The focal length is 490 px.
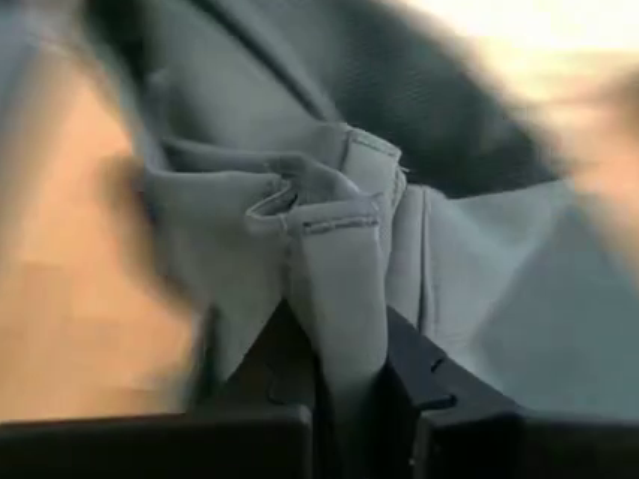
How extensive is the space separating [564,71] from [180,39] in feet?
1.384

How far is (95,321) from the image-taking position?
45.7 centimetres

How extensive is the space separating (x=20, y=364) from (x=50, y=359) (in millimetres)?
29

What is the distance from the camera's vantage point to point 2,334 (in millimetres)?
452

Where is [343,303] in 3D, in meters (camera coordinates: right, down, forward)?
(0.004, 0.010, 0.078)

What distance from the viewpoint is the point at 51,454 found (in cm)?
3.3

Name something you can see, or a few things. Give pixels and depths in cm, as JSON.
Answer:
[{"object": "stitched hem", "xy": [335, 270], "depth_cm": 7.8}]

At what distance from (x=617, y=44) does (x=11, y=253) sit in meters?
0.646

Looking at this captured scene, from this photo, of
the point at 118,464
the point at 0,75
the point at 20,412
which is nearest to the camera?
the point at 118,464

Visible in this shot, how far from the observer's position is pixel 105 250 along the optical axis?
48.9 centimetres

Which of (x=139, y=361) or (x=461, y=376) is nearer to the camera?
(x=461, y=376)

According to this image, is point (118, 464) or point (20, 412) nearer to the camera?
point (118, 464)

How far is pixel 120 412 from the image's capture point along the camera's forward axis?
16.39 inches

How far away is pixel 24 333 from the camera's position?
0.452 metres

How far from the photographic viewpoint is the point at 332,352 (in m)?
0.077

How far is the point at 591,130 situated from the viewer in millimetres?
505

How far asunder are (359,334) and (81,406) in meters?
0.429

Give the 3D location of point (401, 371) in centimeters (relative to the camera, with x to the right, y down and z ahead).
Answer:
(1.2, 1.9, 7.0)
